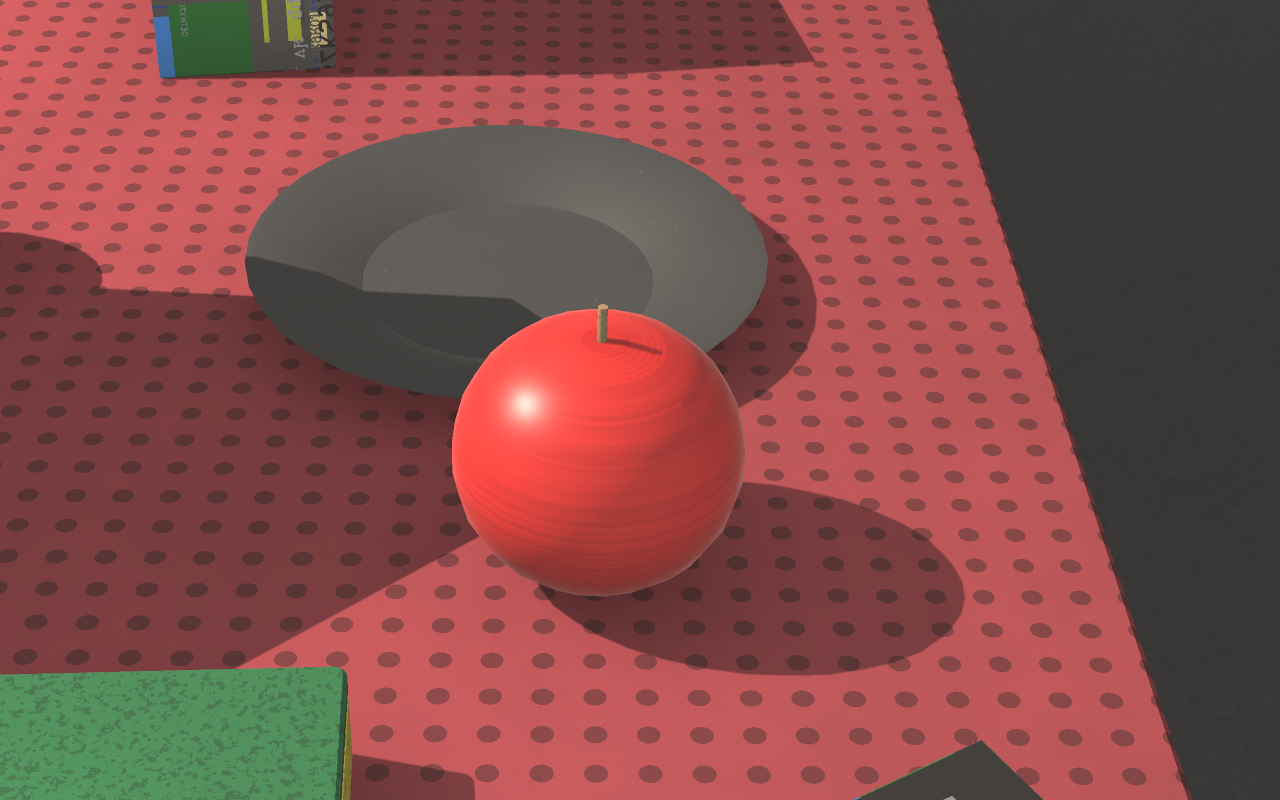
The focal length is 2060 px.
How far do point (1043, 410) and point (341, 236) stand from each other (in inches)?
9.22

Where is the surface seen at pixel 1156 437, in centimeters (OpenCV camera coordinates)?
(44.4, 3.2, 177.2)

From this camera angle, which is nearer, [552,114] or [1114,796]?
[1114,796]

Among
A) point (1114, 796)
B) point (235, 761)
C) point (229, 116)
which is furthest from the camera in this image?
point (229, 116)

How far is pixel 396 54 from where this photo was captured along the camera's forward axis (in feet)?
2.650

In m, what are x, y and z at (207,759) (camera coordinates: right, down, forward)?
(-0.096, 0.080, 0.459)

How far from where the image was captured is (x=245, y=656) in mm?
529

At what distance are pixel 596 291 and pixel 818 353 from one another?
0.247ft

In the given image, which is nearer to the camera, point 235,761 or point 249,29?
point 235,761

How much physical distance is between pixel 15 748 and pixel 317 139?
338 mm

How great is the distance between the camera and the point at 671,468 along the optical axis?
512 mm

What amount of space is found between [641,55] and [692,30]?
0.104ft

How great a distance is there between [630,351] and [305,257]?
0.589 feet

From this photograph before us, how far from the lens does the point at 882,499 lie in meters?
0.591

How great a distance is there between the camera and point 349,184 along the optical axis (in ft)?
2.296

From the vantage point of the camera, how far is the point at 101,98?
770 millimetres

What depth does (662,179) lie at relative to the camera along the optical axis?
27.92 inches

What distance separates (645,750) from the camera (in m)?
0.507

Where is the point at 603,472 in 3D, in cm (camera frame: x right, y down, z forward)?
(-0.9, 1.8, 50.7)

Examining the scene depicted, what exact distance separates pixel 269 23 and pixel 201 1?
2.7 centimetres

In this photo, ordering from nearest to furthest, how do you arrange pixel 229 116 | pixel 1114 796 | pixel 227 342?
pixel 1114 796 → pixel 227 342 → pixel 229 116

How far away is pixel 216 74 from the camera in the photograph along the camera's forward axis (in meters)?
0.787

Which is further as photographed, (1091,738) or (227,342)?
(227,342)
